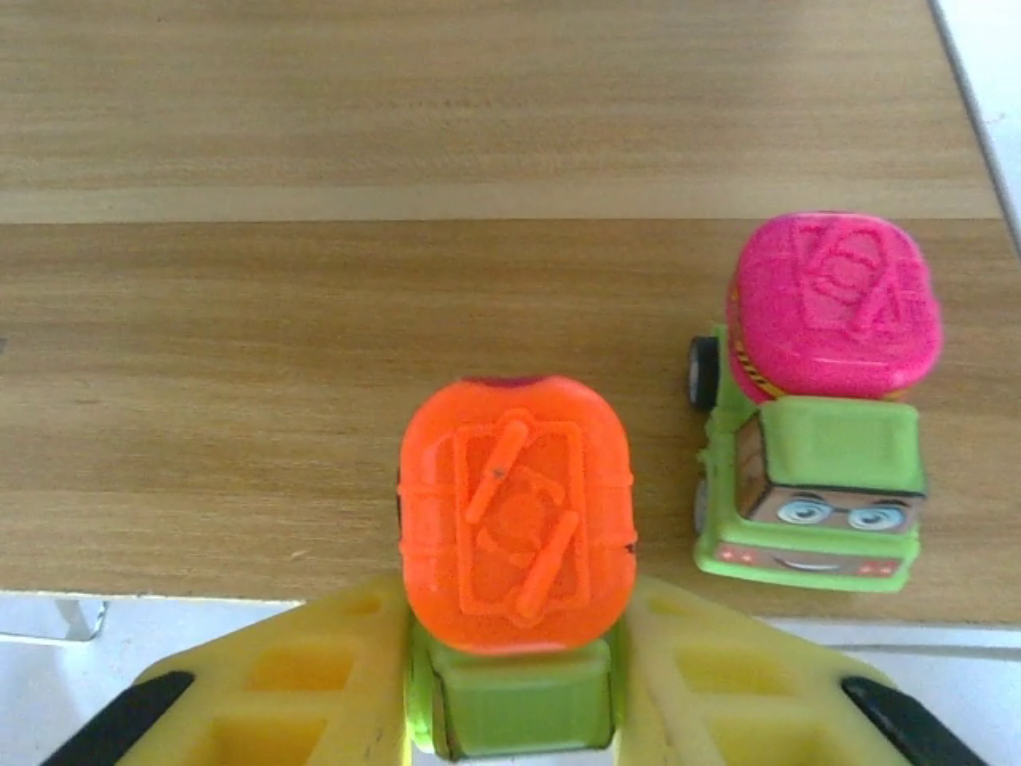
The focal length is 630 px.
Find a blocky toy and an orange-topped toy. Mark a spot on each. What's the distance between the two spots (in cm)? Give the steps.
Blocky toy: pixel (809, 495), depth ≈ 8.2 cm
Orange-topped toy: pixel (516, 463), depth ≈ 6.9 cm
Offset in the image plane ≈ 3.9 cm
Depth offset = 8.2 - 6.9 = 1.3 cm
Straight-line distance = √(offset in the image plane² + depth offset²) = √(3.9² + 1.3²) = 4.1 cm
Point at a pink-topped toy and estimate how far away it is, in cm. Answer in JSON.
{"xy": [831, 302], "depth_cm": 8.6}
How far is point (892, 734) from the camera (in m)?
0.054
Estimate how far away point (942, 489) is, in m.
0.105
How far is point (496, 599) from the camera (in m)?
0.067
